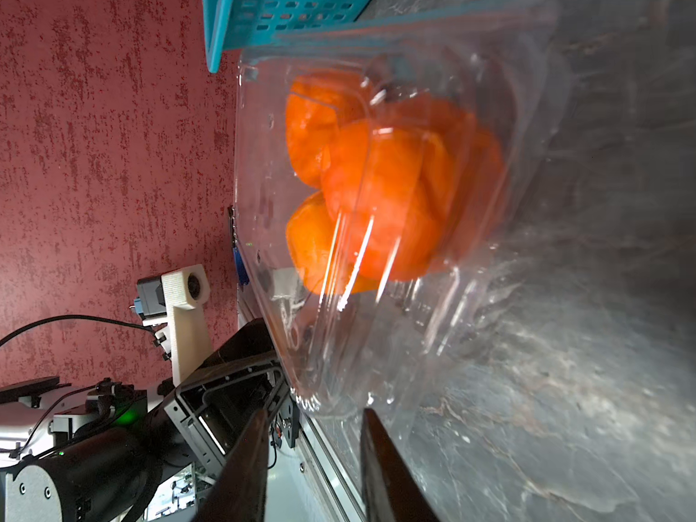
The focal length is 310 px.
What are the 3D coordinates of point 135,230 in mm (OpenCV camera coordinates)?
(-428, -57, 565)

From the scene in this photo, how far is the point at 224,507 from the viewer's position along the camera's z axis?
0.059 metres

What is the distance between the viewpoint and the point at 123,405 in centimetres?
26.6

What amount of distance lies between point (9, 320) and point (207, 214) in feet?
1.294

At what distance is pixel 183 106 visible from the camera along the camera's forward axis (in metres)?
0.576

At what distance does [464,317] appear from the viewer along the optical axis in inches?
6.87

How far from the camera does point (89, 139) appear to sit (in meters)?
0.502

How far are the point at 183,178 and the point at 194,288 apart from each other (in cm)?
45.0

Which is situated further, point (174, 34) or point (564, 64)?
point (174, 34)

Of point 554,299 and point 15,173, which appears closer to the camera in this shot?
point 554,299

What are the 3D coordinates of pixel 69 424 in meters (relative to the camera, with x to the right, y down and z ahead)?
(-0.254, 0.139, 0.251)

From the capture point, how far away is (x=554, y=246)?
0.135 m

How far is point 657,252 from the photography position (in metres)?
0.110

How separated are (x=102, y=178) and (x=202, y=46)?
314 mm

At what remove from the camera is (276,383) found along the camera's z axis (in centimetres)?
21.1

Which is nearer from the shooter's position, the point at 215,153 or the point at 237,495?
the point at 237,495

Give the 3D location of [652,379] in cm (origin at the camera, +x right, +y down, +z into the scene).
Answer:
(9.7, 3.6, 11.3)

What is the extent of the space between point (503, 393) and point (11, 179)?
73.8cm

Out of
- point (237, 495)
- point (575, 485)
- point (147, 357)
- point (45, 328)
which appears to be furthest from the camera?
point (147, 357)

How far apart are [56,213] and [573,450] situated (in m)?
0.731

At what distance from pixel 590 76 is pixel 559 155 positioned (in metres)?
0.025

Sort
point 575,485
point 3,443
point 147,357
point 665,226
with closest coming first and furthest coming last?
point 665,226 → point 575,485 → point 3,443 → point 147,357

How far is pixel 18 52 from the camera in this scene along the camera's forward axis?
43.2 cm
